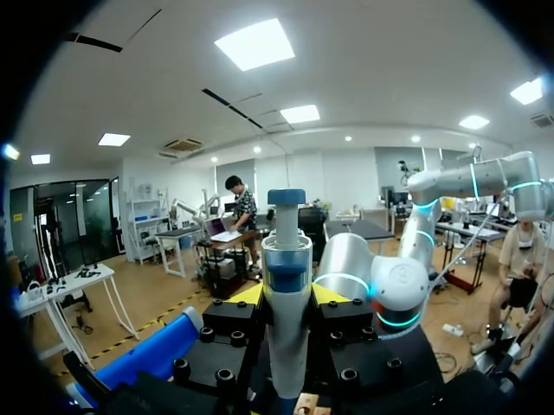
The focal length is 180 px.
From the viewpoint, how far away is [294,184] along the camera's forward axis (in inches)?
211.99

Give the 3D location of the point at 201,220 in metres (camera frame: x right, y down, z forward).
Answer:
(-1.279, 0.073, 2.574)

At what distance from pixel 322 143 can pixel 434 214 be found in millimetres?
4464

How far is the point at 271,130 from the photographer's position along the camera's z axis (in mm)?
3619

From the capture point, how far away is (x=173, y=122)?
7.651 ft

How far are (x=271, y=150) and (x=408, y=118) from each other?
142.80 inches

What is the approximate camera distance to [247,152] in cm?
484.8

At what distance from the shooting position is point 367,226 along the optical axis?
7.225 feet

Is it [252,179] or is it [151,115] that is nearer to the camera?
[151,115]

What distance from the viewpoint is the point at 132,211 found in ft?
10.139

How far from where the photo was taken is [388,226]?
4569mm

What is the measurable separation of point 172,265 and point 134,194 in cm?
209.5

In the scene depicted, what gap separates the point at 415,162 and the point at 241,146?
5.005 metres

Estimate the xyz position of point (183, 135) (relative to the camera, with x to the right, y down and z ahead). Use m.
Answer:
(-2.045, -1.611, 2.984)

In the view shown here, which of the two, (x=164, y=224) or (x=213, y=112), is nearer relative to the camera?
(x=213, y=112)

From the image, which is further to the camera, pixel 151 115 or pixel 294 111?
pixel 294 111

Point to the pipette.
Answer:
(286, 260)

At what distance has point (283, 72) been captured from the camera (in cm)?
161.2
